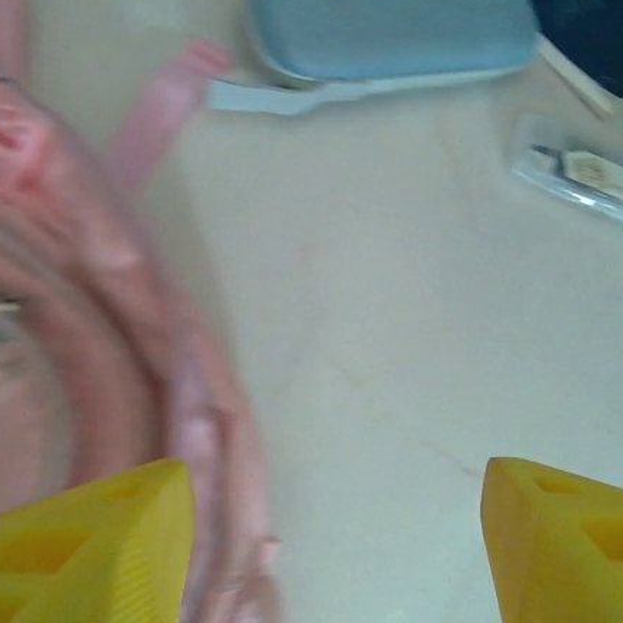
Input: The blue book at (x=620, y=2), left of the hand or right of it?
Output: Right.
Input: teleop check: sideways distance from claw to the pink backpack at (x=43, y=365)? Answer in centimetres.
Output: Left 11 cm.
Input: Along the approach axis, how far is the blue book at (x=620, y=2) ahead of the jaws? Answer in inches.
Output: 14 in.
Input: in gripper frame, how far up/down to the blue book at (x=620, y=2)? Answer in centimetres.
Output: Up 7 cm.
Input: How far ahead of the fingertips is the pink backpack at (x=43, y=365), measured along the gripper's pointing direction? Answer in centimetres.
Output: 10 cm.
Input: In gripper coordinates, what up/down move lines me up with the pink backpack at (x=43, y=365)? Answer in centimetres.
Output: Down 5 cm.
